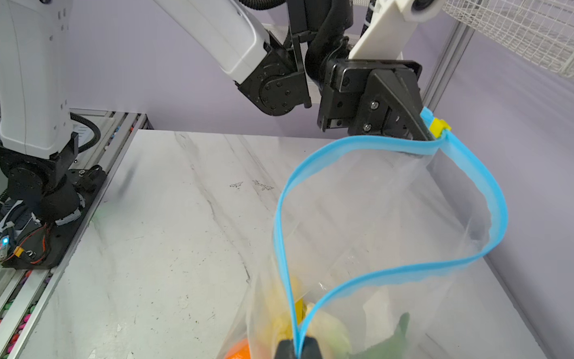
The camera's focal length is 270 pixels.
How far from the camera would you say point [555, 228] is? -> 40.8 centimeters
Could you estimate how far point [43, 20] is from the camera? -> 28.0 centimeters
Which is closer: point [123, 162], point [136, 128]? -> point [123, 162]
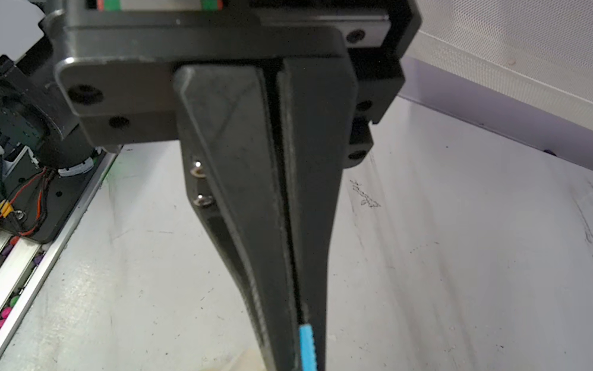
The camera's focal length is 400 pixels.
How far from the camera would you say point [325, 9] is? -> 11.7 centimeters
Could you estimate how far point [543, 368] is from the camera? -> 45.0 centimeters
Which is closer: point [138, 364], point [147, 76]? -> point [147, 76]
